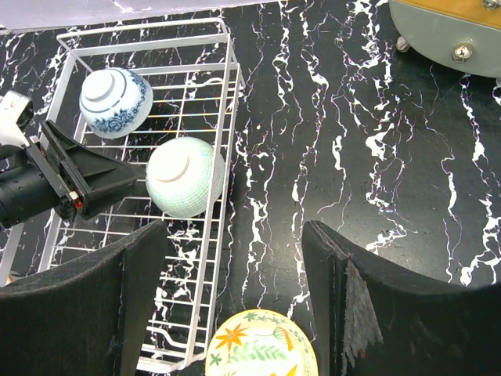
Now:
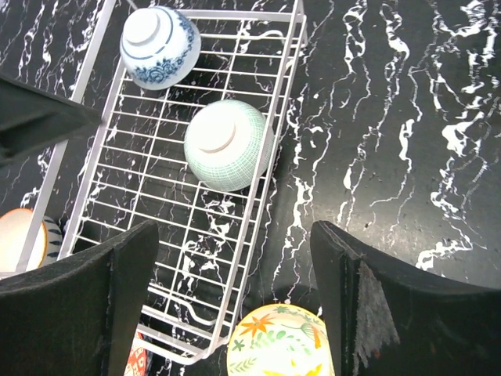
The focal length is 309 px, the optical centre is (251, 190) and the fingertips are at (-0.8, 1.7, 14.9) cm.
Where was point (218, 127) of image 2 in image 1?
[173, 159]
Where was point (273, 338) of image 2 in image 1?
[249, 350]
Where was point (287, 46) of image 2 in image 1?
[224, 88]
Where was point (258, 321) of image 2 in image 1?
[232, 333]
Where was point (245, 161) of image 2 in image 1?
[201, 186]
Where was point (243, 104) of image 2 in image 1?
[193, 139]
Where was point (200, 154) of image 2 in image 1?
[159, 185]
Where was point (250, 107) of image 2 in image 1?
[200, 141]
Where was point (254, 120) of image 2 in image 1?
[205, 151]
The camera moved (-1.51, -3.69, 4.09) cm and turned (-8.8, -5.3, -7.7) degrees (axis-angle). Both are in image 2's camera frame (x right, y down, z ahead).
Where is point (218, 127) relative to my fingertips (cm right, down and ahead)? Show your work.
In image 1: (173, 159)
Lens distortion: small
Without the rotation = (173, 159) rotated by (8.8, 5.3, 7.7) degrees = (209, 103)
Shift in y = 103 - 127 = -24 px
Pixels from centre = 103 - 190 = -87 px
Depth = (focal length * move down - pixels from centre * move ahead) / shift = (309 * (-3.69) - (-87) * 4.09) / (-24) = (-1140.21 - (-355.83)) / (-24) = -784.38 / (-24) = 32.7 cm
Right of the camera: about -3.4 cm
Down from the camera: about -6.8 cm
From the fingertips = (right, down, depth) - fingertips = (-3.4, -6.8, 32.7) - (-0.8, 1.7, 14.9) = (-2.6, -8.5, 17.8) cm
Between the fingers? no
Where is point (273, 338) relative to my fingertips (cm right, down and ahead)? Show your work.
In image 1: (249, 350)
Lens distortion: small
Without the rotation = (249, 350) rotated by (8.8, 5.3, 7.7) degrees = (260, 294)
Shift in y = 294 - 338 = -44 px
Pixels from centre = 294 - 190 = 104 px
Depth = (focal length * move down - pixels from centre * move ahead) / shift = (309 * (-3.69) - 104 * 4.09) / (-44) = (-1140.21 - 425.36) / (-44) = -1565.57 / (-44) = 35.6 cm
Right of the camera = (x - centre x) * depth / focal length = (273 - 251) * 35.6 / 309 = 2.5 cm
Down from the camera = (y - centre y) * depth / focal length = (338 - 190) * 35.6 / 309 = 17.1 cm
From the fingertips = (right, down, depth) - fingertips = (2.5, 17.1, 35.6) - (-0.8, 1.7, 14.9) = (3.3, 15.4, 20.7) cm
Between the fingers? no
